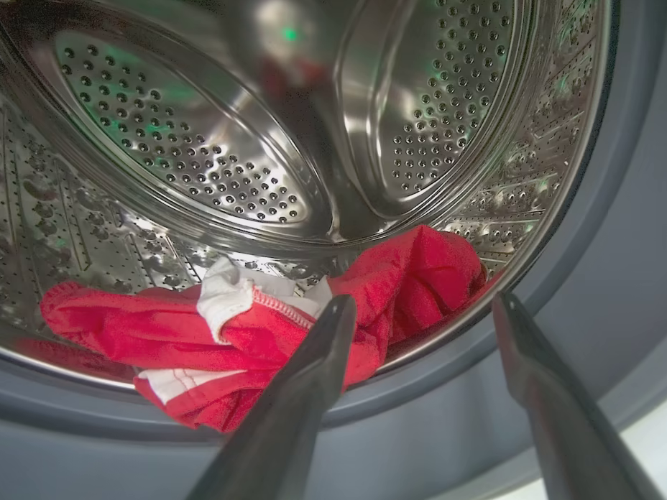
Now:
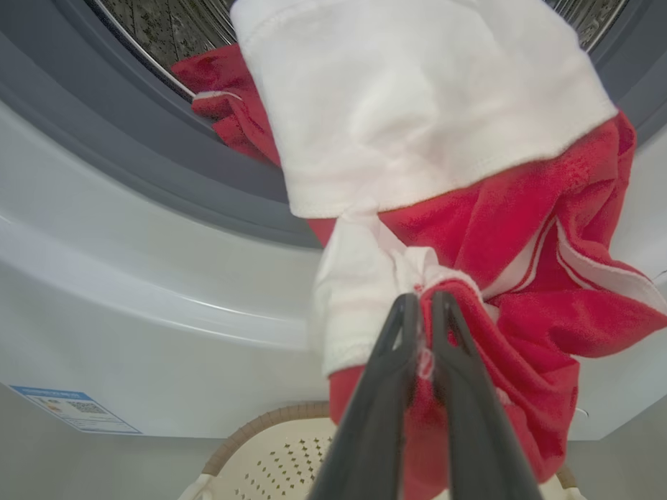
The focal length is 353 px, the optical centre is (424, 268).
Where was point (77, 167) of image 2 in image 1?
out of view
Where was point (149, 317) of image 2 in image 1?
out of view
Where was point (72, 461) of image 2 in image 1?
out of view
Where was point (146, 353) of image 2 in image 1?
out of view
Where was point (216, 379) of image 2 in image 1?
out of view
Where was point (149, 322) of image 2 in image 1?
out of view
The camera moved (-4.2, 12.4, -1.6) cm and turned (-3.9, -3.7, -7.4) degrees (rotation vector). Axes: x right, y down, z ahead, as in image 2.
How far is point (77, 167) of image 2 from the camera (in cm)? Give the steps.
Match in image 1: out of view, so can't triangulate
Depth ≈ 15.6 cm
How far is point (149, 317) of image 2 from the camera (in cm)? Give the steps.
Match in image 1: out of view, so can't triangulate
Depth ≈ 20.2 cm
